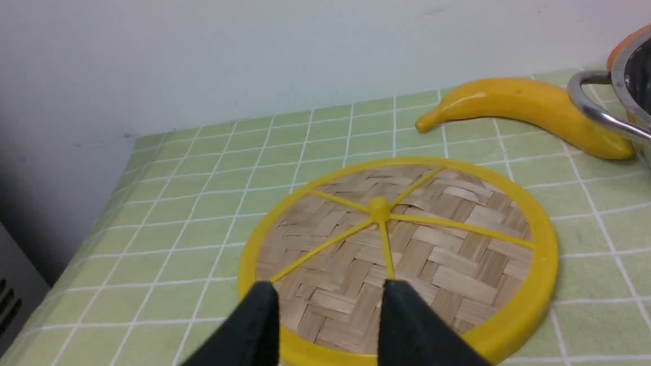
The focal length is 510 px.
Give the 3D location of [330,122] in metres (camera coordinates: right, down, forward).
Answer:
(0.005, -0.065, 0.553)

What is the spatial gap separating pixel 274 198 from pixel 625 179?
27.6 centimetres

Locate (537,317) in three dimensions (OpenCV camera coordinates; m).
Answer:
(0.117, 0.074, 0.283)

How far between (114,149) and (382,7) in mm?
386

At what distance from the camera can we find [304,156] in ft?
1.661

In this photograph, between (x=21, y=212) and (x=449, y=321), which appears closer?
(x=449, y=321)

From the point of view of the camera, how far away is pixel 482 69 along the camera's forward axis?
551mm

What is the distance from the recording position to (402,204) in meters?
0.355

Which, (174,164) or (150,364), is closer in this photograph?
(150,364)

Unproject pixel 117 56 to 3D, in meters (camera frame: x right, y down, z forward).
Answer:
(-0.237, -0.145, 0.582)

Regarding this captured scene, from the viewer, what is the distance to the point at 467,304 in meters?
0.288

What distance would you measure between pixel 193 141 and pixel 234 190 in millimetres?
135

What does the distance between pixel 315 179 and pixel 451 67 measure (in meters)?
0.207

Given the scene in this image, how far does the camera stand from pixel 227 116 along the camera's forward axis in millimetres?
616

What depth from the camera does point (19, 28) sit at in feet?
1.879

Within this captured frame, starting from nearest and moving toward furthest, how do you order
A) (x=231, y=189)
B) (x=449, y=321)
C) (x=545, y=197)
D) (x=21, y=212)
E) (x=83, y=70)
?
(x=449, y=321), (x=545, y=197), (x=231, y=189), (x=83, y=70), (x=21, y=212)

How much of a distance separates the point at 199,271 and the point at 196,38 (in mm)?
286

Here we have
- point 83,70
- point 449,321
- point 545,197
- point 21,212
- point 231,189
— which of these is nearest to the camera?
point 449,321

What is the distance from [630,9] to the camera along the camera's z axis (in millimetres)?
499

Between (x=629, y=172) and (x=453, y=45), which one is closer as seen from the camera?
(x=629, y=172)

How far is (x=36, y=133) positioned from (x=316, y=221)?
482mm

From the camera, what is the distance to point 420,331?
9.1cm

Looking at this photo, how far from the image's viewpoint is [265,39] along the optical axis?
1.816 ft
